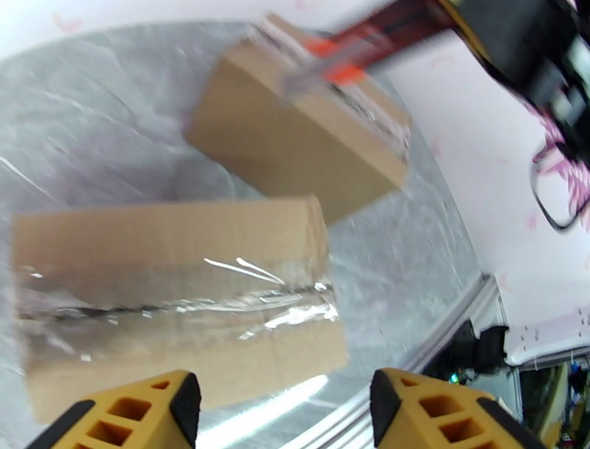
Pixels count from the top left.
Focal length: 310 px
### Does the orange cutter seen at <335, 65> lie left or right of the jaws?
Right.

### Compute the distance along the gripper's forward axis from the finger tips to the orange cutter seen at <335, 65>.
Approx. 11.5 centimeters.

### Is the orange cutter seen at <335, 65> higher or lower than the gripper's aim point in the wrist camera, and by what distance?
Up: 9.6 centimeters.

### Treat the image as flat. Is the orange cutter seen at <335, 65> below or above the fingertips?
Above.

